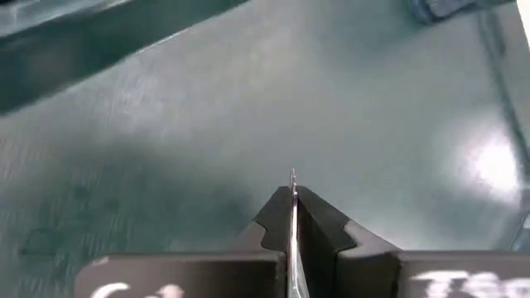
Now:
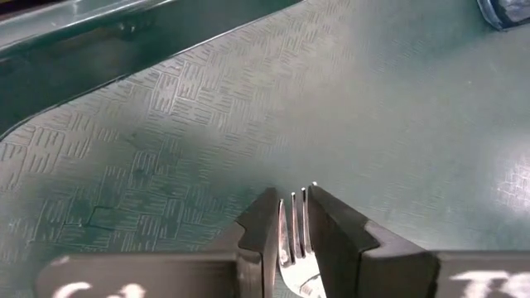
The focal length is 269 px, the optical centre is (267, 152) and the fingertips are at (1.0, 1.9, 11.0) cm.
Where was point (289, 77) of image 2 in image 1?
[243, 78]
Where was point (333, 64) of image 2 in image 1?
[282, 63]
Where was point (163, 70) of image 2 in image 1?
[114, 77]
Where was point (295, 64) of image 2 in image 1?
[246, 65]
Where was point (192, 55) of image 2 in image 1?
[146, 58]
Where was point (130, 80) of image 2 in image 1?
[78, 89]
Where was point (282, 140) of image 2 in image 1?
[244, 143]
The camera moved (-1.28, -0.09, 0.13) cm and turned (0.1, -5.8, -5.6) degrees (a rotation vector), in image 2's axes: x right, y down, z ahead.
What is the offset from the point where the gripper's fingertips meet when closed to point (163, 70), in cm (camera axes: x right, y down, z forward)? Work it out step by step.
Same point in image 1: (114, 77)
Lens distortion: small
Corrected for the turn = (114, 77) rotated by (-0.1, 5.8, 5.6) degrees = (156, 69)
Parallax in x = 156 - 163 = -7 px, too small to triangulate
Depth: about 11.3 cm
Right of the camera = (x - centre x) * depth / focal length = (163 - 267) * 11.3 / 269 = -4.4 cm
Down from the camera = (y - centre y) * depth / focal length = (70 - 152) * 11.3 / 269 = -3.4 cm
Offset = (right, down, depth) - fingertips = (-4.4, -3.4, 11.3) - (1.0, 1.9, 11.0) = (-5.4, -5.3, 0.3) cm
Between the fingers? no
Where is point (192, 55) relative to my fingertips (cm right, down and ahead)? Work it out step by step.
Same point in image 1: (146, 58)
Lens distortion: small
Corrected for the turn = (146, 58) rotated by (-0.1, 5.8, 5.6) degrees = (187, 52)
Parallax in x = 187 - 192 = -5 px, too small to triangulate
Depth: about 11.8 cm
Right of the camera = (x - centre x) * depth / focal length = (192 - 267) * 11.8 / 269 = -3.3 cm
Down from the camera = (y - centre y) * depth / focal length = (55 - 152) * 11.8 / 269 = -4.3 cm
Offset = (right, down, depth) - fingertips = (-3.3, -4.3, 11.8) - (1.0, 1.9, 11.0) = (-4.3, -6.2, 0.8) cm
Between the fingers? no
